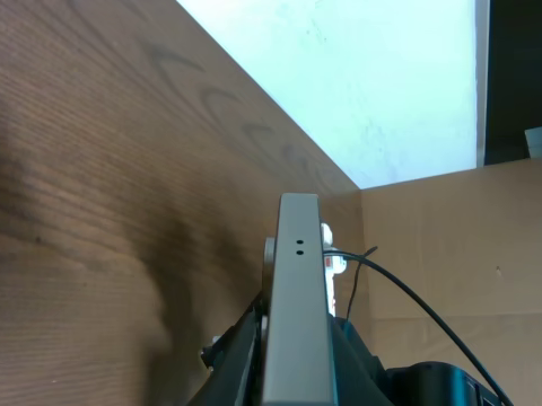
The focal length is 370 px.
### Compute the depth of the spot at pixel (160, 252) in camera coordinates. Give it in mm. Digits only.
396

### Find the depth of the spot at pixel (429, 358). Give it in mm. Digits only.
973

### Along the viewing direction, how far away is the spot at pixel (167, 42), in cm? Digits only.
46

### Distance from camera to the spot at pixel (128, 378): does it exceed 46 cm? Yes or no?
no

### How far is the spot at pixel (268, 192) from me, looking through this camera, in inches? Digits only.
25

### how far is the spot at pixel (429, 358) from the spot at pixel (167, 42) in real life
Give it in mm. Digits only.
985

